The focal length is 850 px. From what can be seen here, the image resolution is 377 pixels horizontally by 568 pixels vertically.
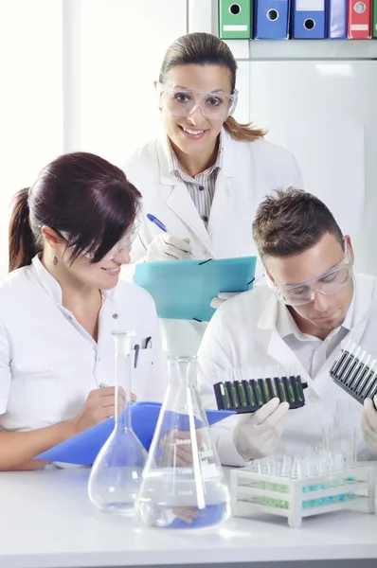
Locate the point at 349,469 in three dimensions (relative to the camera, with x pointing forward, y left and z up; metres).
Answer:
(1.31, -0.25, -0.29)

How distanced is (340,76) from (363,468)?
7.72 ft

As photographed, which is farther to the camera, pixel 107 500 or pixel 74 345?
pixel 74 345

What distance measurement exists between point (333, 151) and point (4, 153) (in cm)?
138

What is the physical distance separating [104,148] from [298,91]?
2.84 feet

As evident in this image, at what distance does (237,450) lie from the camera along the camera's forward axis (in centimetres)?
168

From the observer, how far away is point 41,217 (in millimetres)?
1813

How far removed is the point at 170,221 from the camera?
2.67 metres

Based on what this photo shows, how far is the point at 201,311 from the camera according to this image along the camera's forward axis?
92.4 inches

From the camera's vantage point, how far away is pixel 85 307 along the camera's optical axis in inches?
74.5

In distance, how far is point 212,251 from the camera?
8.70 ft

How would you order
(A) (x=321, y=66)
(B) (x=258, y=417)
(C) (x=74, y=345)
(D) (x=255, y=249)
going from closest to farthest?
(B) (x=258, y=417)
(C) (x=74, y=345)
(D) (x=255, y=249)
(A) (x=321, y=66)

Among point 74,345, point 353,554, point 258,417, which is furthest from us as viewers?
point 74,345

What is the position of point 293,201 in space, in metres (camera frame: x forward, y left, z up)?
(1.95, -0.24, 0.19)

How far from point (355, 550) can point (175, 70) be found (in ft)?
5.48

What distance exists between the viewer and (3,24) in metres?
3.62

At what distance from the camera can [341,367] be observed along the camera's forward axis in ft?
4.88

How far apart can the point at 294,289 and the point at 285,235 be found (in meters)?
0.13

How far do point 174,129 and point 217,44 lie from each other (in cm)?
27

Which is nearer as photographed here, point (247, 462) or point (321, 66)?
point (247, 462)

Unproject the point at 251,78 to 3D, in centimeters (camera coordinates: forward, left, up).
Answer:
(335, -25, 82)

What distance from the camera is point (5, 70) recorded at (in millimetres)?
3621
